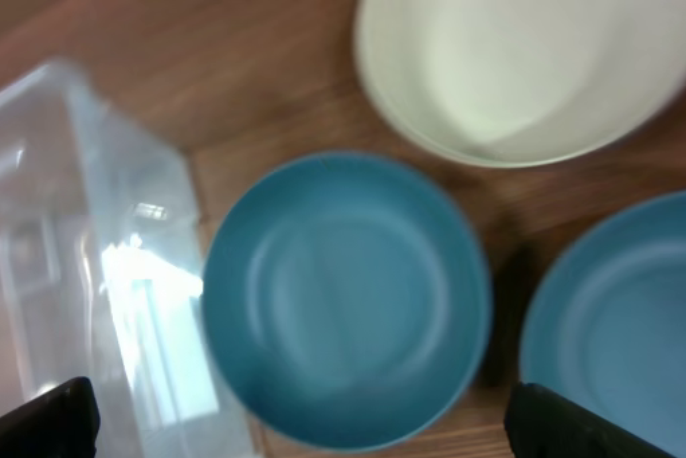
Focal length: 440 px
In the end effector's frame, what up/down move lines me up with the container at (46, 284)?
15.3 cm down.

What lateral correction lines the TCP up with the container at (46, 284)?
27.4 cm to the left.

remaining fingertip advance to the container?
30.9 cm.

